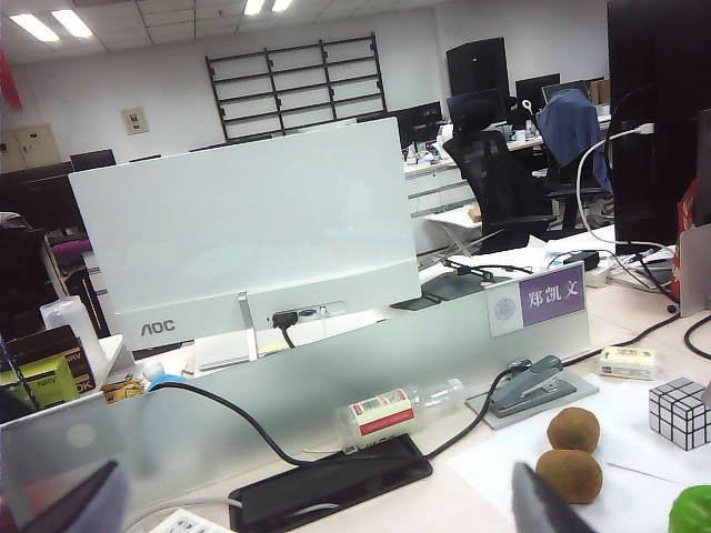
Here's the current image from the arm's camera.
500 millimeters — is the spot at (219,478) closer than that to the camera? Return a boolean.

false

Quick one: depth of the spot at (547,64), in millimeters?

about 6728 millimeters

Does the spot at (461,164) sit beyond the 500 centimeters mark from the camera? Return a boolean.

false

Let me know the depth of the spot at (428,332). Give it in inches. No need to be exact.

about 31 inches

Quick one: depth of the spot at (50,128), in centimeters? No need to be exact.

about 633 centimeters

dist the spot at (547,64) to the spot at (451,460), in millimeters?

about 7113 millimeters

